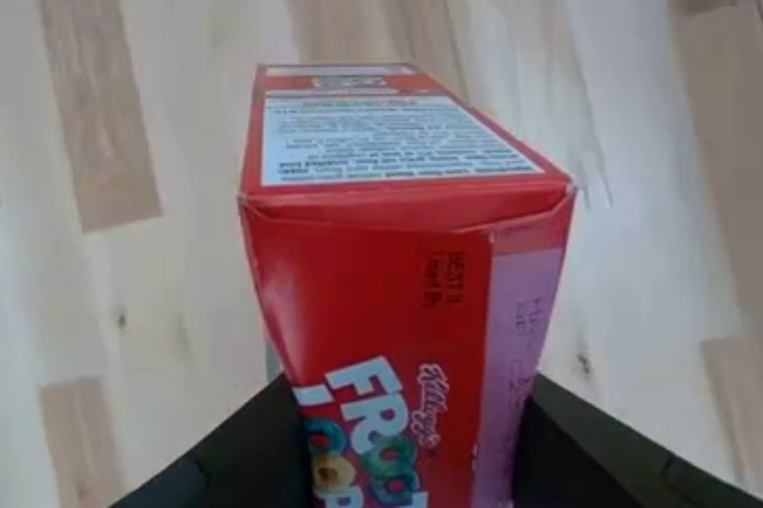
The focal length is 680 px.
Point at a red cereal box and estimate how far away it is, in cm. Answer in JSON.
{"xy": [404, 210], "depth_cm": 8.1}
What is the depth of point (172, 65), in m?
0.352
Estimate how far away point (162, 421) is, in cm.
35.3
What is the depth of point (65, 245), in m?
0.361
